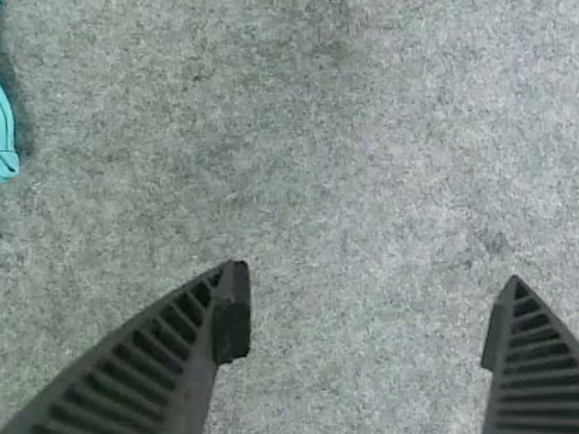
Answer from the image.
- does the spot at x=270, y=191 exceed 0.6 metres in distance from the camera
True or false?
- False.
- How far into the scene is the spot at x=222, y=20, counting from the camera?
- ~0.301 metres.
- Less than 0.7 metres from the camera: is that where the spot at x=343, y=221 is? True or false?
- True.
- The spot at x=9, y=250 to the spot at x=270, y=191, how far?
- ~0.118 metres.
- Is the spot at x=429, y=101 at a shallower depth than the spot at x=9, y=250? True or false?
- False.
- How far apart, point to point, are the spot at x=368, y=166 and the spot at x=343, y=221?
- ~0.031 metres.
